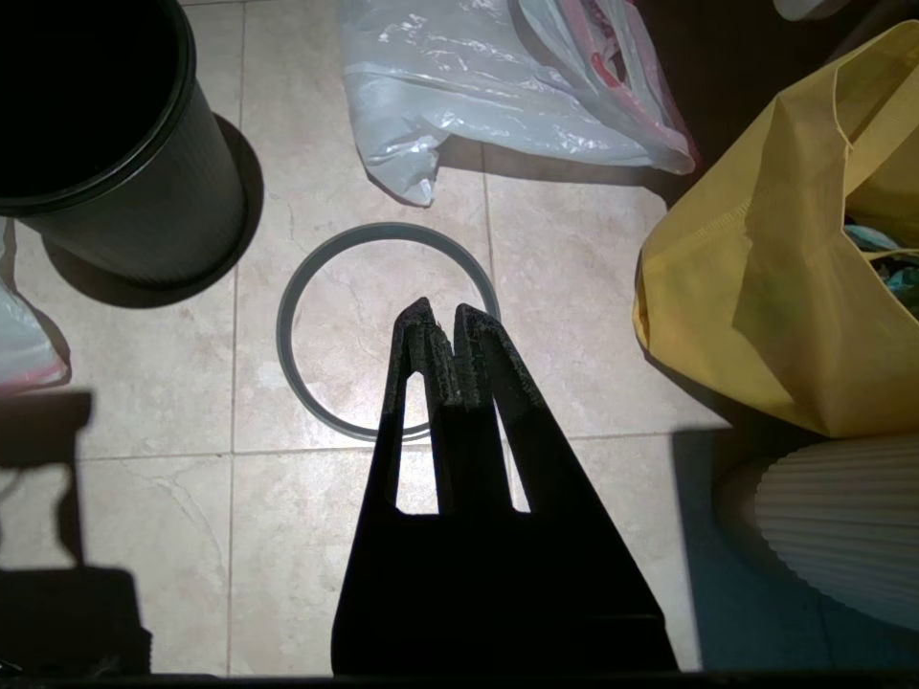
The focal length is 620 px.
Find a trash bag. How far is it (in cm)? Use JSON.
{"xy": [526, 75], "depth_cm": 70.1}
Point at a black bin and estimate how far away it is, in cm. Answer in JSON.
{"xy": [54, 125], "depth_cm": 66.3}
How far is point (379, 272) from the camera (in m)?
0.732
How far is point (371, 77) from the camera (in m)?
0.713
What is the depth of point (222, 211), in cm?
66.3
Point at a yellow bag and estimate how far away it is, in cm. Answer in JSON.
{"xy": [773, 317], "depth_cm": 54.0}
